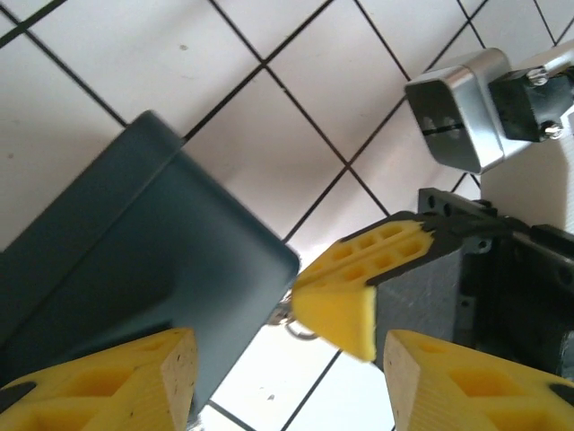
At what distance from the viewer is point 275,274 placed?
124mm

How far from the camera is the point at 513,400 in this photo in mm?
59

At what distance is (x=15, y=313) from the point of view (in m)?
0.092

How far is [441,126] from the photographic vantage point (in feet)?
0.475

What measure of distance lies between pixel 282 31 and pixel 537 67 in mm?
187

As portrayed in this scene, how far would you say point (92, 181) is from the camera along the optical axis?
3.87 inches

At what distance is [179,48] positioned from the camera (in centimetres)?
22.7

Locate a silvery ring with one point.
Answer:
[302, 329]

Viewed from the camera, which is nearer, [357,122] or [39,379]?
[39,379]

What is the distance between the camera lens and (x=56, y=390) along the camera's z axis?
62mm

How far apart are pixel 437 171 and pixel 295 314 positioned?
236 mm

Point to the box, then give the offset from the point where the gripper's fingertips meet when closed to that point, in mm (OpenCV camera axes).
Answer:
(134, 269), offset (-45, -19, 10)

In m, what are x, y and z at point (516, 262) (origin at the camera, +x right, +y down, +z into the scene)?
(0.090, 0.018, 0.138)

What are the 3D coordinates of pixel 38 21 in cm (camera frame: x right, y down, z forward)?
(-13.7, -10.9, 19.5)

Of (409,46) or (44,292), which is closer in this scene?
(44,292)

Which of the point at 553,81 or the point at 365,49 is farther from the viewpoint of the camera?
the point at 365,49

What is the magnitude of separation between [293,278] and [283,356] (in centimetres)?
16.3

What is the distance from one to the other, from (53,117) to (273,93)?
13.9 cm

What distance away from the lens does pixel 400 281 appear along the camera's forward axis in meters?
0.130
